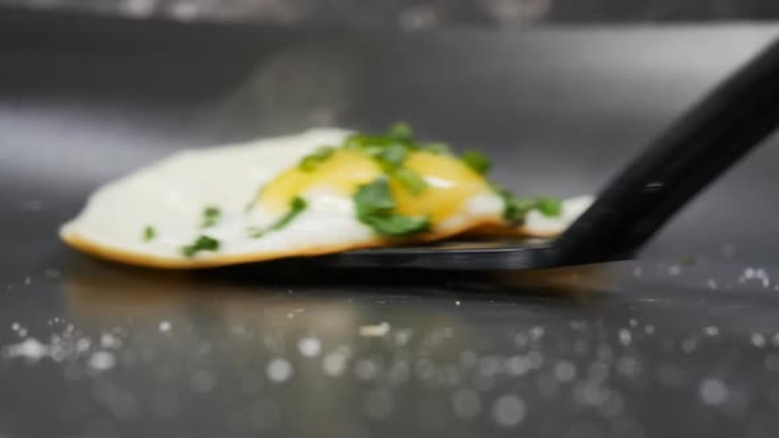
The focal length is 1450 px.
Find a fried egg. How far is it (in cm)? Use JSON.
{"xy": [295, 203], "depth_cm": 27.9}
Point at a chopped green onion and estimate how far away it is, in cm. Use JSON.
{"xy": [384, 211], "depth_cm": 27.7}
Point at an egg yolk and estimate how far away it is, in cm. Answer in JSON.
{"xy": [367, 170], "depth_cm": 28.3}
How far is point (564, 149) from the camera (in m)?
0.369
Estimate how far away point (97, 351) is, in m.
0.238
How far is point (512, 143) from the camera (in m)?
0.374
